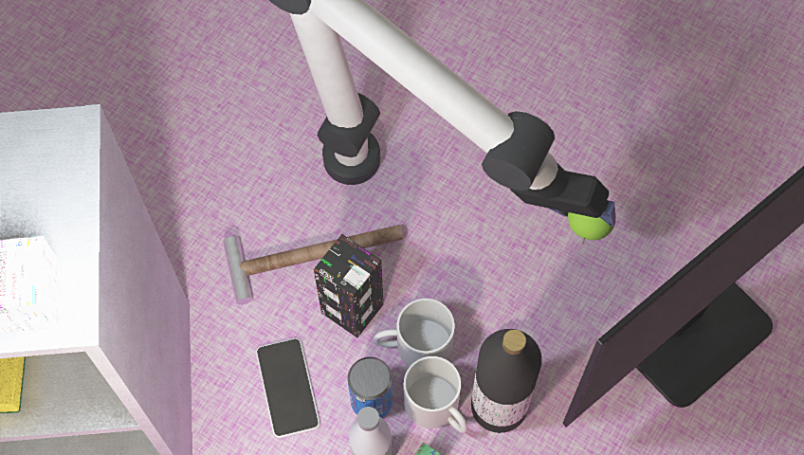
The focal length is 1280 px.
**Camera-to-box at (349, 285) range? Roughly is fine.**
about 187 centimeters

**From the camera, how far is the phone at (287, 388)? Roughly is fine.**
about 199 centimeters

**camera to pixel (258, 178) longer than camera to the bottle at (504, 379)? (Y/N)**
Y

